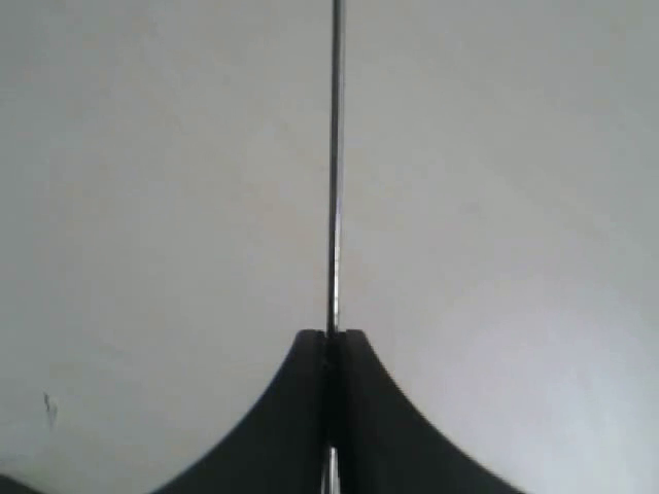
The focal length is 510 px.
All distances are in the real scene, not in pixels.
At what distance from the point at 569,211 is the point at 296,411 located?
259 millimetres

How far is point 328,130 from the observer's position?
0.818 feet

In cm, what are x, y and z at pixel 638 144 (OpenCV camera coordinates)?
(18.2, -4.8, 30.1)

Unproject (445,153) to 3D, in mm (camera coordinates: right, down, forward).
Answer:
(62, -39, 269)

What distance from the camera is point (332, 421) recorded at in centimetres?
11.1

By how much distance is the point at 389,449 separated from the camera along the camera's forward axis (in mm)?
71

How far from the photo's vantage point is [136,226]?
0.228m

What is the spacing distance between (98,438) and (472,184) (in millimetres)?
221

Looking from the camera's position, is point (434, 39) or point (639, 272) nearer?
point (434, 39)

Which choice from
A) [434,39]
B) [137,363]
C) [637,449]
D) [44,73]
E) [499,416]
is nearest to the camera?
[44,73]

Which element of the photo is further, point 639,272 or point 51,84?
point 639,272

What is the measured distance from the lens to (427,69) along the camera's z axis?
0.261 m

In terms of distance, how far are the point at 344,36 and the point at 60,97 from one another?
0.423ft

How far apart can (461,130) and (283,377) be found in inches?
8.25

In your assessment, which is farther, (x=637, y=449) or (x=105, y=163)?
(x=637, y=449)

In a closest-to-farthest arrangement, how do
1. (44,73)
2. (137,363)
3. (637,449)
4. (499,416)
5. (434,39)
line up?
(44,73) < (137,363) < (434,39) < (499,416) < (637,449)

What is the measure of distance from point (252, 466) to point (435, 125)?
22.7 centimetres

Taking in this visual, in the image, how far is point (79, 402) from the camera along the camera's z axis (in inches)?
8.97

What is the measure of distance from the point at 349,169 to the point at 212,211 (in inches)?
2.77

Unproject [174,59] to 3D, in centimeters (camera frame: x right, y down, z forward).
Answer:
(-6.8, -7.4, 22.6)

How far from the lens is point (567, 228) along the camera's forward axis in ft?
0.963

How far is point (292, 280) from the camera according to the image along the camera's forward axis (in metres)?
0.252

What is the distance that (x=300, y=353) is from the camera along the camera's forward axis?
10.2cm
